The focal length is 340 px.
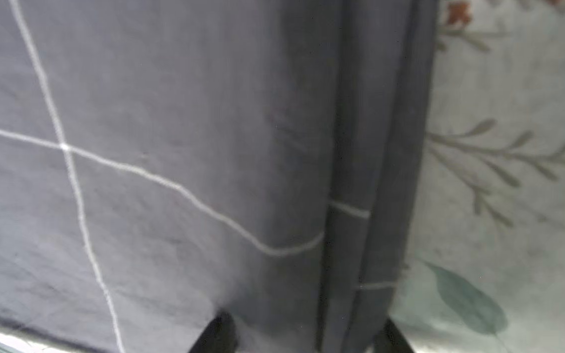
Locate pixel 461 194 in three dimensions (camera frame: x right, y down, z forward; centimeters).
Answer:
(3.6, 0.3, 6.6)

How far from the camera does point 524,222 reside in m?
0.065

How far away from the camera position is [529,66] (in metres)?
0.050

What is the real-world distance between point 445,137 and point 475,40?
0.017 meters

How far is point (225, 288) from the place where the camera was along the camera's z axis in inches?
4.01

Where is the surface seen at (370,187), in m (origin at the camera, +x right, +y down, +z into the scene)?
(0.019, 0.002, 0.071)

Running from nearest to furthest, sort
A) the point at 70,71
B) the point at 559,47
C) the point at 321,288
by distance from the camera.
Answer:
the point at 559,47 < the point at 70,71 < the point at 321,288

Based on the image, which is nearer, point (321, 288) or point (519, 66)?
point (519, 66)

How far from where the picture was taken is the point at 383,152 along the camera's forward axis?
6.6 cm

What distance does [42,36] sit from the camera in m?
0.067

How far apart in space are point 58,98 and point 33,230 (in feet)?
0.172

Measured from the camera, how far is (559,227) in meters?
0.063

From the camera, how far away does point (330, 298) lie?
0.298 feet

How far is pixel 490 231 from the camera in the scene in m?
0.068

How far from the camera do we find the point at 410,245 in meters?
0.078

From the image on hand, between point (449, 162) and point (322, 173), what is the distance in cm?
2.6

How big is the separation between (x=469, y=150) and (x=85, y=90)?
0.077 meters

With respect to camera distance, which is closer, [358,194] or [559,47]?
[559,47]

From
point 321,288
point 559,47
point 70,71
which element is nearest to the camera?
point 559,47

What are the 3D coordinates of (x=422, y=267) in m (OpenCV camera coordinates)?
(0.034, 0.020, 0.080)

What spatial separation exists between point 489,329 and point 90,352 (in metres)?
0.164
